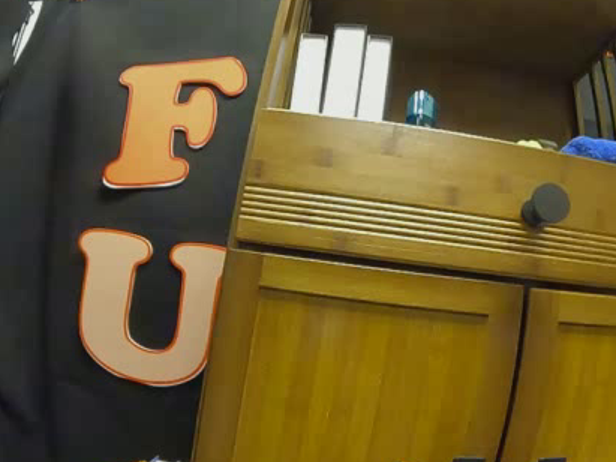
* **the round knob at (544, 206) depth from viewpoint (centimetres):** 40.2
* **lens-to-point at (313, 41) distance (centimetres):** 59.5
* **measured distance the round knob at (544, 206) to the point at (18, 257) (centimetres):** 92.2
